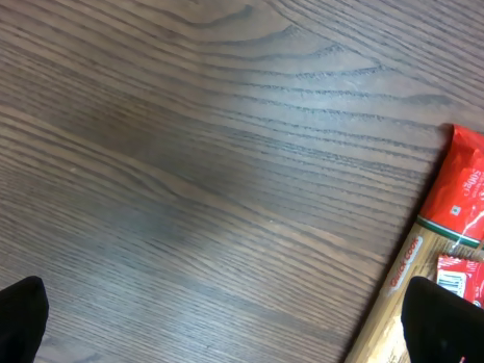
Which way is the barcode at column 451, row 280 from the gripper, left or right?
Right, I think.
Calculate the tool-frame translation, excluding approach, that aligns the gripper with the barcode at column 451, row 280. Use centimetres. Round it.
Move 15 cm right and 8 cm down.
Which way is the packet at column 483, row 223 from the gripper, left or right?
Right, I think.
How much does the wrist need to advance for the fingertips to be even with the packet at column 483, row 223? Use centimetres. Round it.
11 cm or so.
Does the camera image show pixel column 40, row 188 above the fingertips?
Yes.
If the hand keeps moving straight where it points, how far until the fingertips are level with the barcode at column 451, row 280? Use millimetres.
The barcode at column 451, row 280: 93 mm.
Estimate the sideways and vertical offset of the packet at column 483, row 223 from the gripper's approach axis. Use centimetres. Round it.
It's 17 cm right and 5 cm down.
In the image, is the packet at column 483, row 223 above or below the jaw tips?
The packet at column 483, row 223 appears above the jaw tips in the image.
